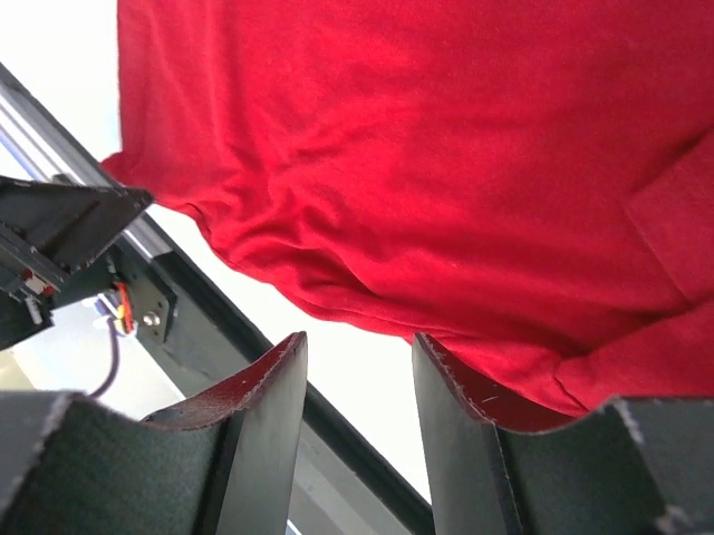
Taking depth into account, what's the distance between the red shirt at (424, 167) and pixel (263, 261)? 0.109 m
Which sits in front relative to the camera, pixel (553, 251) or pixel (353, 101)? pixel (553, 251)
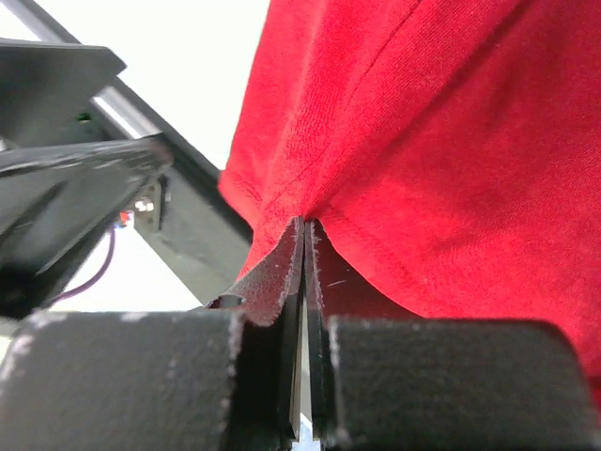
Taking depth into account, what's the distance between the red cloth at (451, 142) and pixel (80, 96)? 0.208 m
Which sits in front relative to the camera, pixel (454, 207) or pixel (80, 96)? pixel (454, 207)
